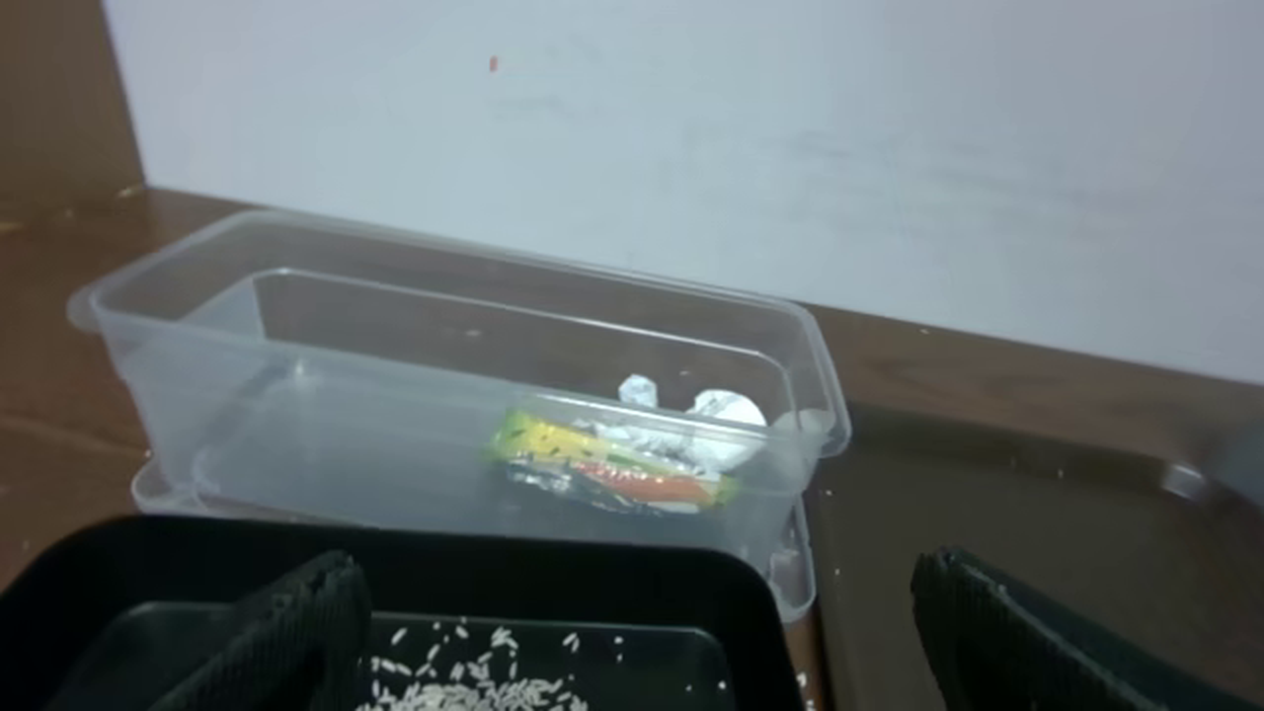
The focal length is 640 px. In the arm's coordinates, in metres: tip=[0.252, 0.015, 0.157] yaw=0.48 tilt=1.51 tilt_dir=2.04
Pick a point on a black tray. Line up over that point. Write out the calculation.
Black tray: pixel (143, 573)
Spot straight below the gripper: below the image
Gap right in the image ≈ -0.171 m
Gap up in the image ≈ 0.108 m
Image right, in the arm's axes = (cos(yaw), sin(yaw)) = (cos(0.48), sin(0.48)) = (0.887, 0.462)
Image up, in the arm's axes = (-sin(yaw), cos(yaw)) = (-0.462, 0.887)
Move = gap right × image right + gap up × image up = -0.171 × (0.887, 0.462) + 0.108 × (-0.462, 0.887) = (-0.202, 0.017) m
Goal = tip + move = (0.252, 0.015) + (-0.202, 0.017) = (0.050, 0.032) m
Length of the move = √((-0.202)² + 0.017²) = 0.203 m
Lined up before moving (within 0.02 m)? 0.203 ≥ 0.02, so no
